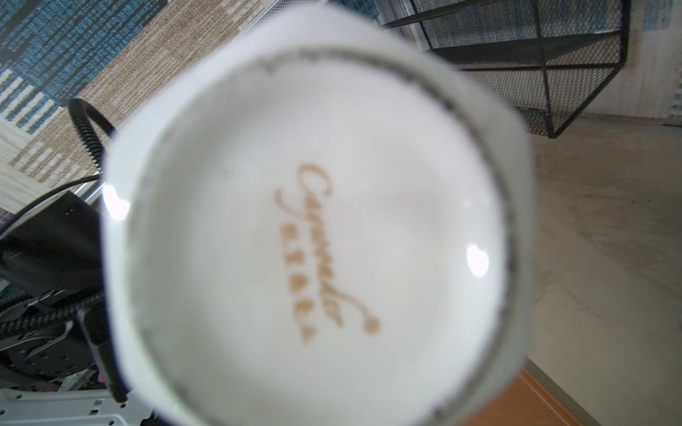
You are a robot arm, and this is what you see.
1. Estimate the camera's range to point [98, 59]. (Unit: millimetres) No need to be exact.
416 mm
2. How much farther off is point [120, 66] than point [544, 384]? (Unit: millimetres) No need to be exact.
190 mm
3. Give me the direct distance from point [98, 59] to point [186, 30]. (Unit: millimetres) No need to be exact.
152 mm
